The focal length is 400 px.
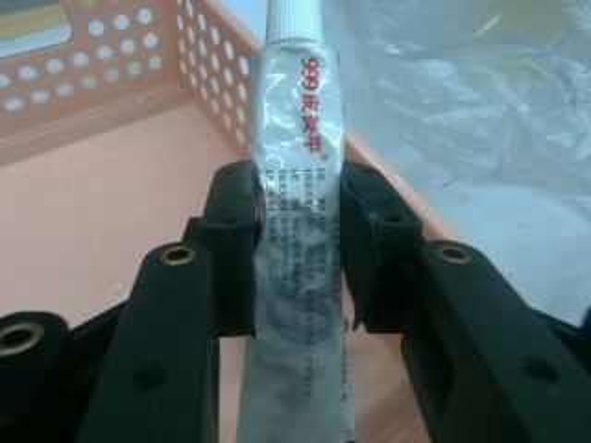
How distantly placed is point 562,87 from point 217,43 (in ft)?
0.924

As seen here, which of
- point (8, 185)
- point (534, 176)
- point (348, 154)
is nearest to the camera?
point (348, 154)

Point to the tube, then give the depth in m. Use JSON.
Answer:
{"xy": [296, 139], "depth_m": 0.088}

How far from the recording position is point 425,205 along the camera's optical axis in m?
0.139

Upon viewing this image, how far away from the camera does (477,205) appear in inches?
10.05

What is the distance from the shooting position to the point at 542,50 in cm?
35.8

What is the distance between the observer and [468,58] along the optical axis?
34.0 cm

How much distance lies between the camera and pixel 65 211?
218mm

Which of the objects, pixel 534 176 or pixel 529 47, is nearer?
pixel 534 176

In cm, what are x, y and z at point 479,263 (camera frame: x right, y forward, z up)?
(3.4, 7.7, -0.8)

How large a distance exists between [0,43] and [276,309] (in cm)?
35.0

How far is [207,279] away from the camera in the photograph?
6.9 centimetres

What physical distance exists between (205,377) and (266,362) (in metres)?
0.044

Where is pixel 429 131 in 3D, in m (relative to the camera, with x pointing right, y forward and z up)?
(0.093, 0.286, 0.063)

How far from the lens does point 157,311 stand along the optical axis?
6.1 cm

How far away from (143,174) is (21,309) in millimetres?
97

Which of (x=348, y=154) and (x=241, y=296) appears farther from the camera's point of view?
(x=348, y=154)

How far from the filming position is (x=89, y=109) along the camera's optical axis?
0.257m
